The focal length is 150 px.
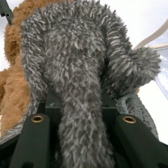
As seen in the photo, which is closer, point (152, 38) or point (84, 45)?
point (84, 45)

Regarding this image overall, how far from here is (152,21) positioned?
0.39 m

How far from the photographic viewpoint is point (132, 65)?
0.298 ft

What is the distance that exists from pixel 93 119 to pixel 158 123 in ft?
0.66

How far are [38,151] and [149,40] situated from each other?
28.1 cm

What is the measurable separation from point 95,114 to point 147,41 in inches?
10.17

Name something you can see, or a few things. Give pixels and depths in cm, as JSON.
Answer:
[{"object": "grey plush", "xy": [79, 70], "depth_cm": 8.0}]

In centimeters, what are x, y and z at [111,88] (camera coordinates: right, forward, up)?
(1.6, 9.9, -0.3)

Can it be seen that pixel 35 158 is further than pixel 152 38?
No

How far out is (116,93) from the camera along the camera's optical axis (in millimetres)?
101

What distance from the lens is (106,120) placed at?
3.15 inches

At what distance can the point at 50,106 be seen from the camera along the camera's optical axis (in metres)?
0.07

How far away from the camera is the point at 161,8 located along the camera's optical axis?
43.1cm

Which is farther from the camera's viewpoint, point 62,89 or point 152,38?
point 152,38

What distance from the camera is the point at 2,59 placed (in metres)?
0.27

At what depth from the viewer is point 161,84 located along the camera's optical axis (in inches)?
11.04

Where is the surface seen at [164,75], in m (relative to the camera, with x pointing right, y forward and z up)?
(0.138, 0.293, 0.015)
